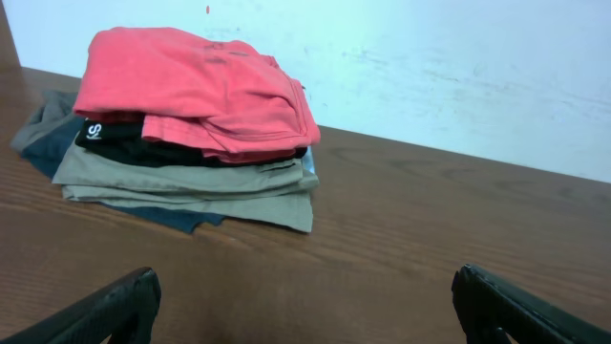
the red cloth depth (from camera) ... 12 in
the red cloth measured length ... 9 in
